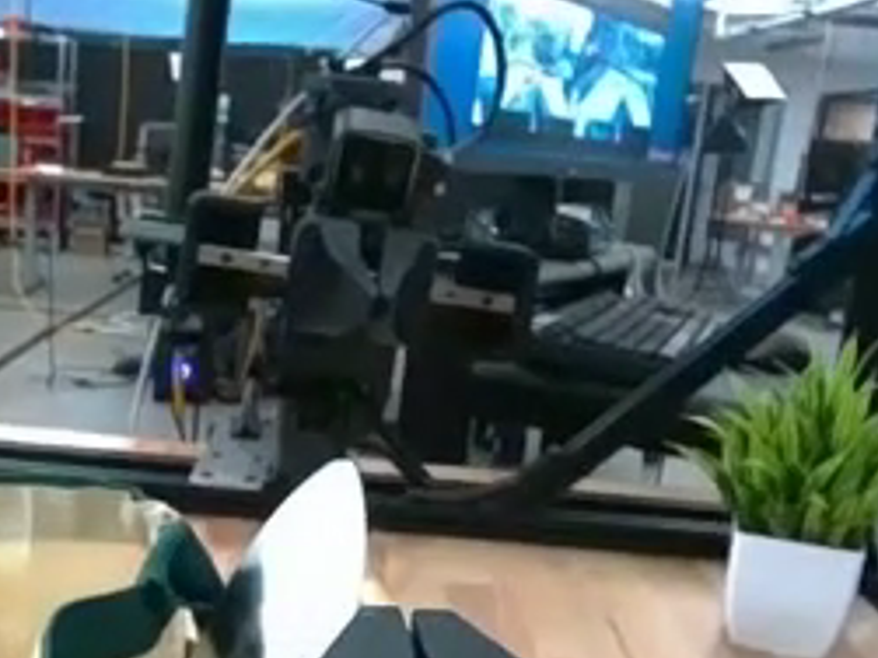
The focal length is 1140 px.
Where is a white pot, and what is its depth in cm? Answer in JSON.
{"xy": [792, 582], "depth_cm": 49.2}
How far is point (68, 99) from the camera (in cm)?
417.6
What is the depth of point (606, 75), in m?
0.90
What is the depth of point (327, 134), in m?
0.56
